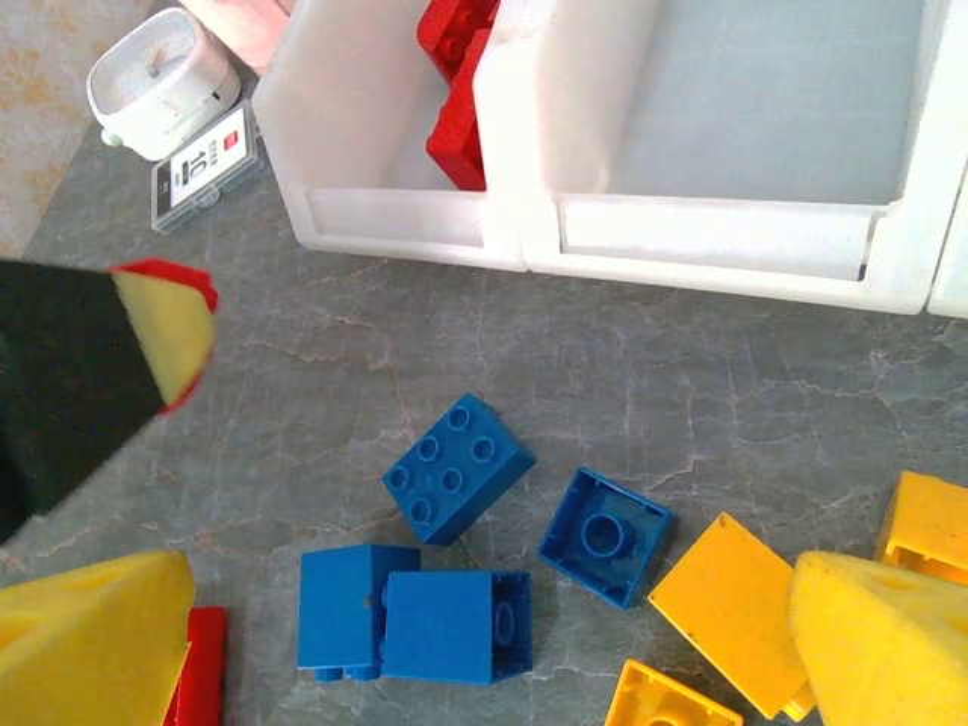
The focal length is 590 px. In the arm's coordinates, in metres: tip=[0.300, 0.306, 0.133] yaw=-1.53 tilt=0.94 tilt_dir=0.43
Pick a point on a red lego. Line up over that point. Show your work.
Red lego: at (197, 702)
Spot straight below the gripper: (640, 589)
Offset right in the image: about -0.185 m
Offset up in the image: about -0.042 m
Image right, in the arm's axes = (cos(yaw), sin(yaw)) = (cos(-1.53), sin(-1.53)) = (0.041, -0.999)
Image up, in the arm's axes = (-sin(yaw), cos(yaw)) = (0.999, 0.041)
Move = offset right * image right + offset up * image up = -0.185 * (0.041, -0.999) + (-0.042) * (0.999, 0.041) = (-0.050, 0.183) m
Goal = tip + move = (0.300, 0.306) + (-0.050, 0.183) = (0.250, 0.489) m
Length of the move = sqrt((-0.050)^2 + 0.183^2) = 0.190 m
Lined up before the move (within 0.02 m)? 0.190 >= 0.02, so no
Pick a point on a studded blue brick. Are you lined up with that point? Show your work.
Studded blue brick: at (344, 581)
Spot straight below the gripper: (640, 589)
Offset right in the image: about -0.101 m
Offset up in the image: about 0.003 m
Image right, in the arm's axes = (cos(yaw), sin(yaw)) = (cos(-1.53), sin(-1.53)) = (0.041, -0.999)
Image up, in the arm's axes = (-sin(yaw), cos(yaw)) = (0.999, 0.041)
Move = offset right * image right + offset up * image up = -0.101 * (0.041, -0.999) + 0.003 * (0.999, 0.041) = (-0.001, 0.101) m
Goal = tip + move = (0.300, 0.306) + (-0.001, 0.101) = (0.299, 0.407) m
Length of the move = sqrt((-0.001)^2 + 0.101^2) = 0.101 m
Lined up (within 0.02 m)? 0.101 >= 0.02, so no
